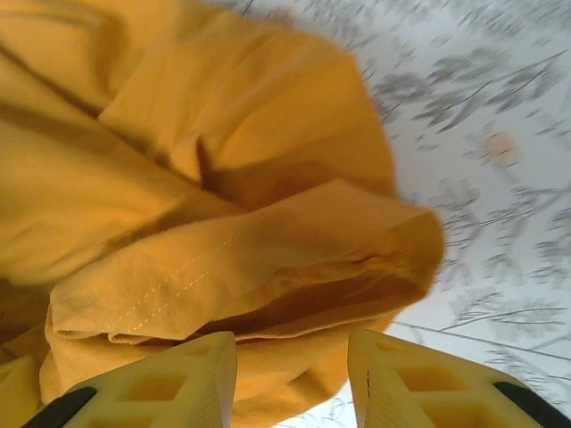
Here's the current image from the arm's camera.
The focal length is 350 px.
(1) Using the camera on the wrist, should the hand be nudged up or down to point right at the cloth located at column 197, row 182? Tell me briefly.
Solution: Up, in the camera frame.
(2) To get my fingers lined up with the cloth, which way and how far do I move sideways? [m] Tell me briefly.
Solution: Roughly 0.041 m left.
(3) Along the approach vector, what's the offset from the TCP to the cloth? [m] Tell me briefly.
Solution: 0.077 m or so.
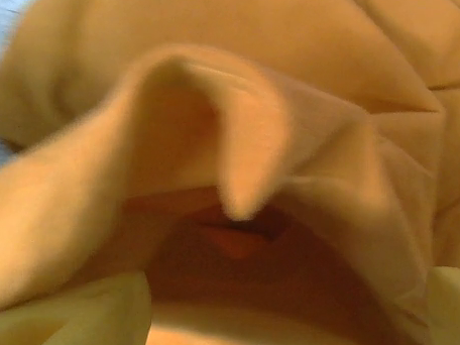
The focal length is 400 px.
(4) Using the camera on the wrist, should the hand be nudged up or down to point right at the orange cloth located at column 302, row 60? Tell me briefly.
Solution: Up, in the camera frame.
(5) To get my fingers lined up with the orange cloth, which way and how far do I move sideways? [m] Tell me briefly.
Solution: Roughly 0.010 m right.
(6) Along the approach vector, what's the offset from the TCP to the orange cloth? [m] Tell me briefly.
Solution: 0.137 m or so.
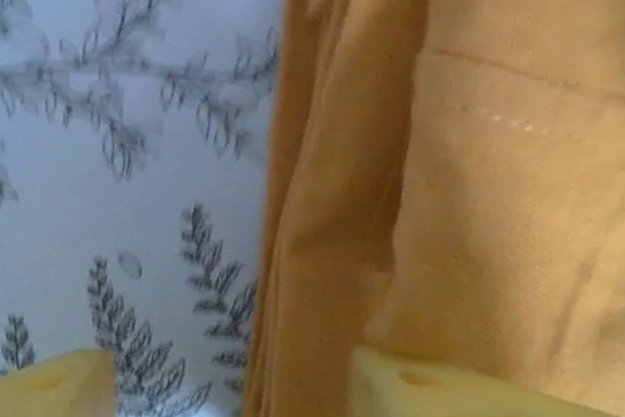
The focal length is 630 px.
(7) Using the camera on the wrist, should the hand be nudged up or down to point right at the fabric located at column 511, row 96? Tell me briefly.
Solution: Up, in the camera frame.
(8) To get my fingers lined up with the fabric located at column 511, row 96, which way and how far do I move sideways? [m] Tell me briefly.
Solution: Roughly 0.039 m right.
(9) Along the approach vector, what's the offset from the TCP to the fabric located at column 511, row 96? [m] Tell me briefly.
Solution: 0.013 m or so.
